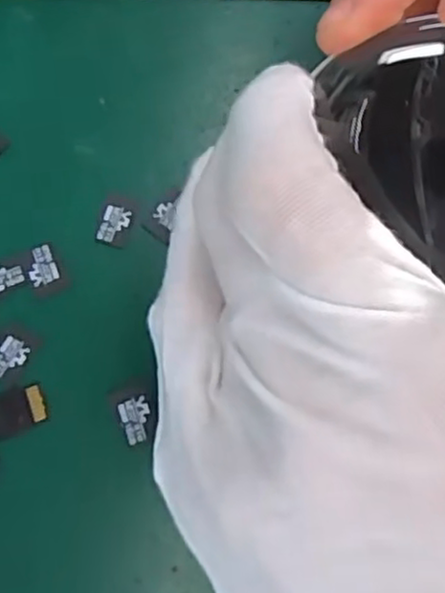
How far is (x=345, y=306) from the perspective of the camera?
0.119 meters

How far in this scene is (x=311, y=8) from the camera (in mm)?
221

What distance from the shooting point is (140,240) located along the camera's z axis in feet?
0.675

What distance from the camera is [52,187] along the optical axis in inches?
8.17

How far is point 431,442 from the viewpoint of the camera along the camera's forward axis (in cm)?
11.8

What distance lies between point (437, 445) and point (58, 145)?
0.142 metres

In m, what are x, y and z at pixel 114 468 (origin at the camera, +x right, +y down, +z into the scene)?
(-0.028, 0.042, 0.196)

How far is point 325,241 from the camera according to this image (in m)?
0.120

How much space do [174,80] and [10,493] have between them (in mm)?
125

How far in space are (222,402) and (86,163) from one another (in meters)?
0.096

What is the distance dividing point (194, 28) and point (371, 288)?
0.447 feet

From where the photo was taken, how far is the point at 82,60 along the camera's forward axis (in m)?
0.214

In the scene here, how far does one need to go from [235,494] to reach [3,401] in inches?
3.45

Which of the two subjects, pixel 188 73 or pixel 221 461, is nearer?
pixel 221 461

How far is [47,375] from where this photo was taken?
19.9cm

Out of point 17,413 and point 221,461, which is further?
point 17,413

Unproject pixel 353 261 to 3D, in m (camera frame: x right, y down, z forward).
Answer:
(0.022, -0.007, 0.120)

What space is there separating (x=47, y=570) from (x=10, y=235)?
0.282 ft

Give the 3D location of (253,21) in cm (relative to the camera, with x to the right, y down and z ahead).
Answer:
(1.0, -9.1, 22.0)

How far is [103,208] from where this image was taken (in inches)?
8.16
